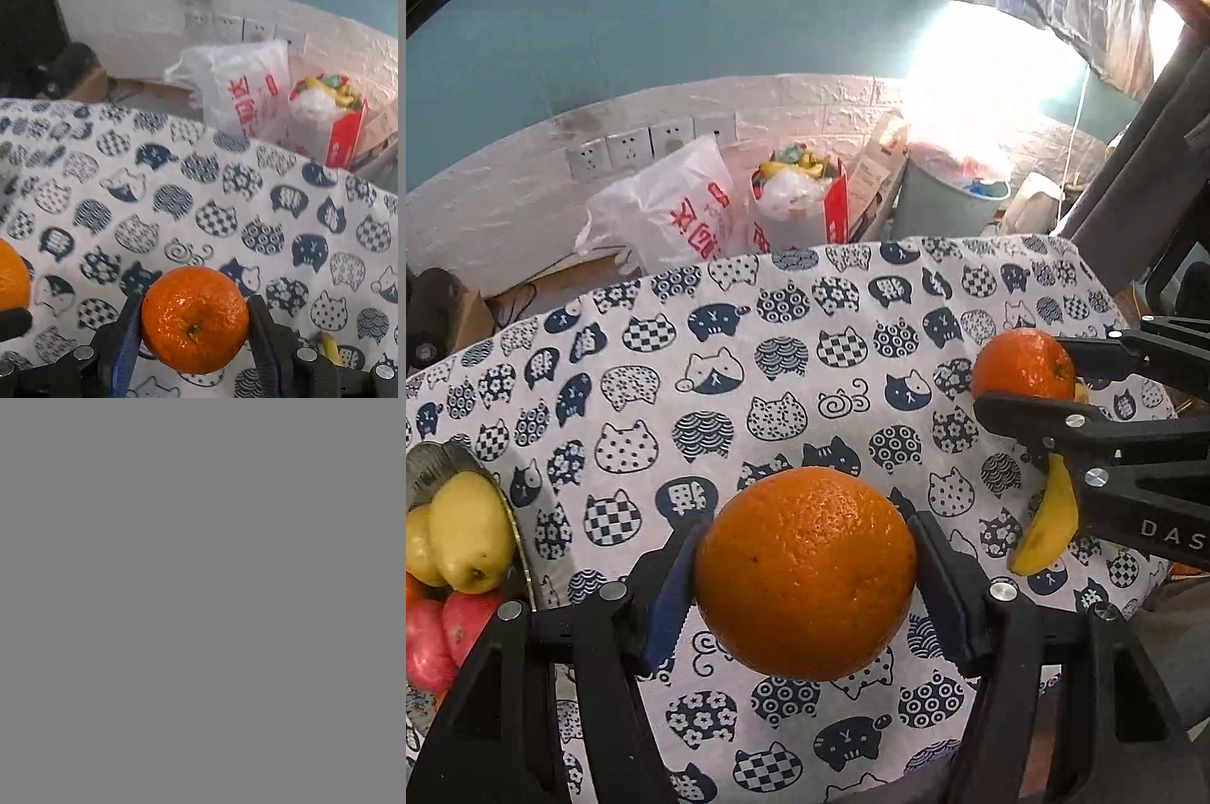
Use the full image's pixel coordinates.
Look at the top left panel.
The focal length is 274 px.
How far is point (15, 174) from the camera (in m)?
0.307
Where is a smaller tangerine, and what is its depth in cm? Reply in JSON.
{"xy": [194, 320], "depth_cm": 9.5}
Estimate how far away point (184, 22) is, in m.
0.612
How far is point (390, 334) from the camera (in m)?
0.209
